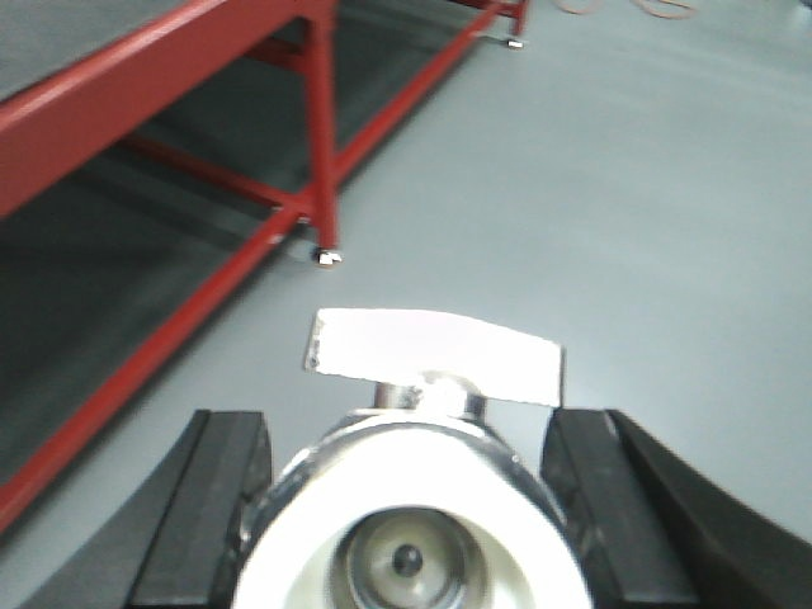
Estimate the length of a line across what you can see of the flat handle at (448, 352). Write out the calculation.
Physical span ≈ 9.1 cm
Edges: (311, 332), (562, 369)
Span in pixels = √((562 - 311)² + (369 - 332)²) = 254 px
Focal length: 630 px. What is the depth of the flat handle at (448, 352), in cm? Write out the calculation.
Depth = focal length × physical span / span in pixels = 630 × 9.1 / 254 = 22.6 cm
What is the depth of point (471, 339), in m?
0.217
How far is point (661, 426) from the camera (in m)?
1.293
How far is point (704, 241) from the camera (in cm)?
168.8
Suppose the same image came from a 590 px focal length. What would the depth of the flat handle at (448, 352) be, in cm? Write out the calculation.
Depth = focal length × physical span / span in pixels = 590 × 9.1 / 254 = 21.1 cm
